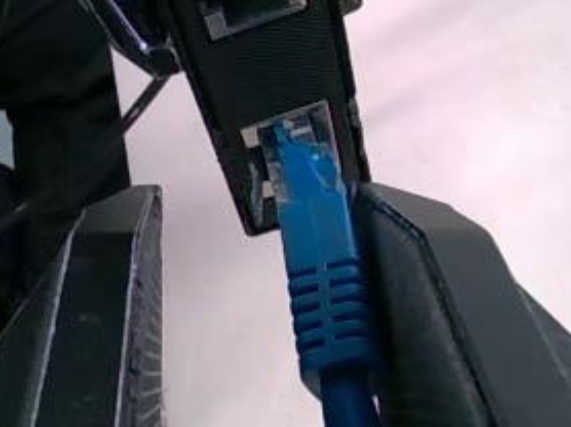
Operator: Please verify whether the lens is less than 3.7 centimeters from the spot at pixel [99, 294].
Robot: no
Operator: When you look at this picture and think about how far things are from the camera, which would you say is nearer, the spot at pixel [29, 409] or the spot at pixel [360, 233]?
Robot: spot at pixel [29, 409]
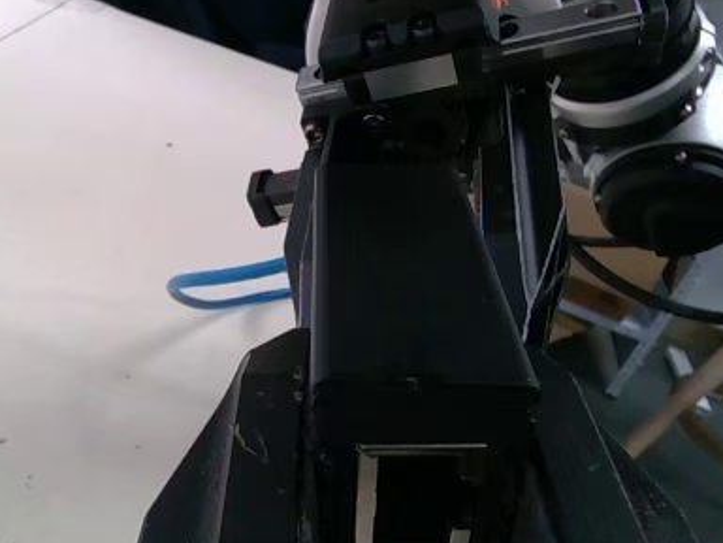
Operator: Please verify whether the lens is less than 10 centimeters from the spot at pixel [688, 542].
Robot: yes
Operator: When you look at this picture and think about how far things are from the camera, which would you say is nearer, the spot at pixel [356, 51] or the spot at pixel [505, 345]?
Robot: spot at pixel [505, 345]
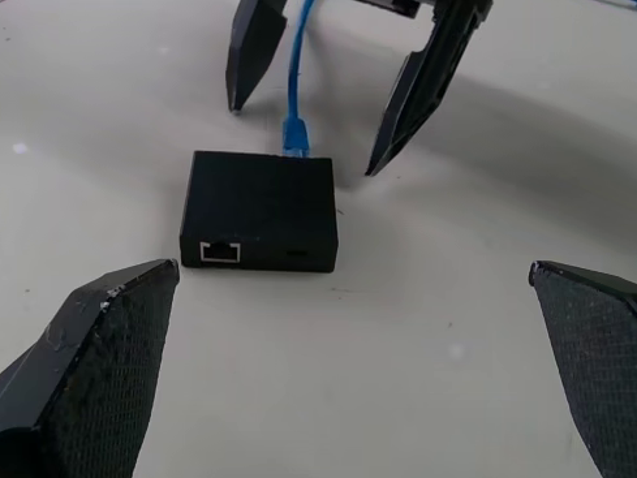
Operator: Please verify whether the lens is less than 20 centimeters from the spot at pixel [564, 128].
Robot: no
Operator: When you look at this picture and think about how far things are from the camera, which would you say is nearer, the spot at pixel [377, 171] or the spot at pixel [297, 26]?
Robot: spot at pixel [377, 171]
